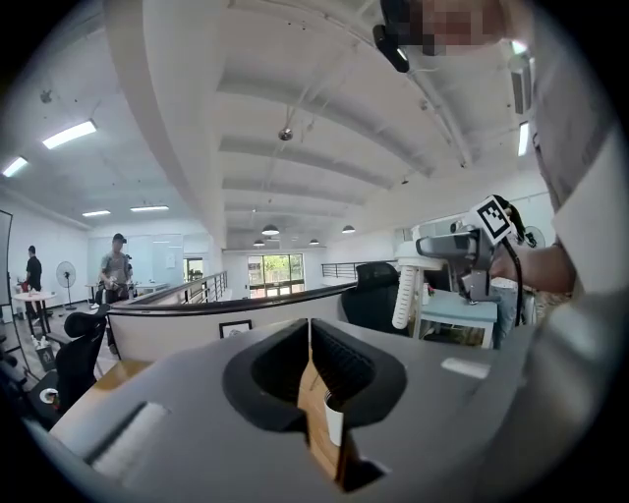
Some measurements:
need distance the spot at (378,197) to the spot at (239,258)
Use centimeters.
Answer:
638.7 centimeters
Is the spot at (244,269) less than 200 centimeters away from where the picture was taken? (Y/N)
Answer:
N
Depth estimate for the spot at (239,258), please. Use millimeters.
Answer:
6011 millimeters
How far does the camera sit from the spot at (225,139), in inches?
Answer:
97.9 inches
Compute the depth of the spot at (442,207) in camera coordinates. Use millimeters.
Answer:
3654 millimeters
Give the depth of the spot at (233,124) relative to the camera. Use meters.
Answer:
2.128 meters
